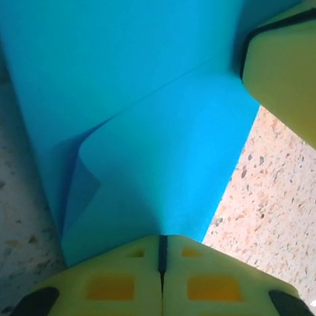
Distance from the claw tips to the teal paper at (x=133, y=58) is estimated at 6 centimeters.
